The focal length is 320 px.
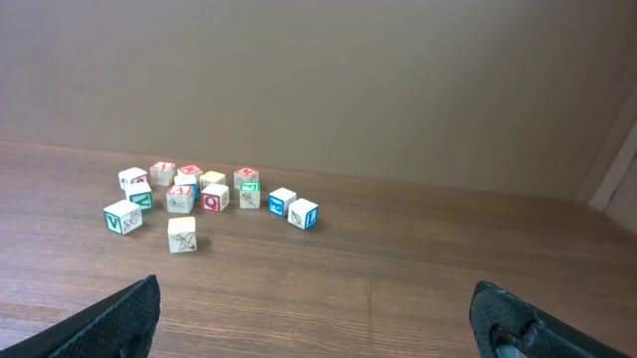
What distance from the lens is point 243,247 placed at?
1.340ft

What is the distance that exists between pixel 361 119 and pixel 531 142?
326 mm

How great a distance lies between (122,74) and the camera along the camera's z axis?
0.575 meters

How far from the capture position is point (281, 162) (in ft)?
2.098

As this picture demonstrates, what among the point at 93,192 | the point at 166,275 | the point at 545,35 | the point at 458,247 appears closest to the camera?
the point at 166,275

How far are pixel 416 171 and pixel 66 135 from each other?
694 mm

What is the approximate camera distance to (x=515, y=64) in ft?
1.794

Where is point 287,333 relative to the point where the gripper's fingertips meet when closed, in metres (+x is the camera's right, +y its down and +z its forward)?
(-0.026, 0.110, 0.203)

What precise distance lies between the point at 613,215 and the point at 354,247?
0.539 m

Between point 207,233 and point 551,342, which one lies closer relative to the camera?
point 551,342

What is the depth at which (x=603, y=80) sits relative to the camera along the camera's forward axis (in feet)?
1.814

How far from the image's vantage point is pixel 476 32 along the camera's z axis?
528 millimetres

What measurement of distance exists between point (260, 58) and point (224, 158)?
20.7 centimetres

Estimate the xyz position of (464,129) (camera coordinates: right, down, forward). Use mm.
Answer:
(277, -90, 599)

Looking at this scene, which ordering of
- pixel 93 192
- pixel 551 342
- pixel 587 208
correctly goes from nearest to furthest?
pixel 551 342
pixel 93 192
pixel 587 208

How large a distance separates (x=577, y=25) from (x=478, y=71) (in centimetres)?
16.2

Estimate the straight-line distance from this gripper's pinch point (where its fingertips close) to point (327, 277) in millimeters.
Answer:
290

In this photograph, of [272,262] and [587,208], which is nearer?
[272,262]

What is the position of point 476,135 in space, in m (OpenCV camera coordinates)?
(0.302, -0.079, 0.603)

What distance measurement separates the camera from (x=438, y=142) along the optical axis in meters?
0.611

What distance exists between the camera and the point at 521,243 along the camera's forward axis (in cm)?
48.5

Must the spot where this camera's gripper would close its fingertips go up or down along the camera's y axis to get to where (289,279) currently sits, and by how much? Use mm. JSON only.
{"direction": "down", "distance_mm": 80}

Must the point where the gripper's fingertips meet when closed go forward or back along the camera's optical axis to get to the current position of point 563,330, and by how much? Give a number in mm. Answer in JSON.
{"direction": "back", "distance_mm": 30}

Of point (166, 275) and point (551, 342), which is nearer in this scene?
point (551, 342)

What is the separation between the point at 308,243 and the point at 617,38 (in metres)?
0.603

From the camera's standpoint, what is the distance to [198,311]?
0.310 meters

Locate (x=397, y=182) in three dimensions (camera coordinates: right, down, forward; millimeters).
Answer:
(164, 9, 644)
